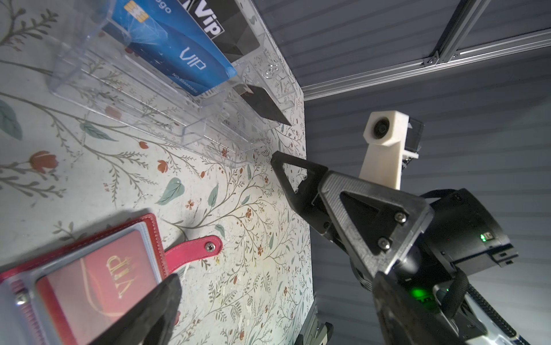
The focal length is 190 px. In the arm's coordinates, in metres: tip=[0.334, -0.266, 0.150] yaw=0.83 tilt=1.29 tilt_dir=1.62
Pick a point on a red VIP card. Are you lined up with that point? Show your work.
Red VIP card: pixel (89, 292)
Spot straight below the gripper: (124, 267)
Offset right in the picture: about -0.018 m
Offset up in the picture: about -0.012 m
Picture right, in the arm's axes = (cos(yaw), sin(yaw)) = (cos(0.83), sin(0.83)) = (0.675, 0.738)
Picture up, in the arm's axes = (-sin(yaw), cos(yaw)) = (-0.738, 0.675)
Move = offset right * picture right + offset up * picture up = -0.018 * (0.675, 0.738) + (-0.012) * (-0.738, 0.675) = (-0.003, -0.021) m
New position = tip + move = (0.334, -0.266) + (-0.003, -0.021) = (0.331, -0.287) m
Length of the move = sqrt((-0.003)^2 + (-0.021)^2) = 0.021 m
Lined up (within 0.02 m)? 0.021 >= 0.02, so no
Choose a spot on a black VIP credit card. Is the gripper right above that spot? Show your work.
Black VIP credit card: pixel (219, 17)
Spot straight below the gripper: (124, 267)
Offset right in the picture: about -0.011 m (measured parallel to the ground, though from here the point appears right of the landing spot)
Offset up in the picture: about 0.171 m
Picture right, in the arm's axes = (cos(yaw), sin(yaw)) = (cos(0.83), sin(0.83)) = (0.675, 0.738)
Picture up, in the arm's axes = (-sin(yaw), cos(yaw)) = (-0.738, 0.675)
Move = offset right * picture right + offset up * picture up = -0.011 * (0.675, 0.738) + 0.171 * (-0.738, 0.675) = (-0.134, 0.107) m
New position = tip + move = (0.334, -0.266) + (-0.134, 0.107) = (0.200, -0.159) m
Length of the move = sqrt((-0.134)^2 + 0.107^2) = 0.171 m
Lined up (within 0.02 m)? 0.171 >= 0.02, so no
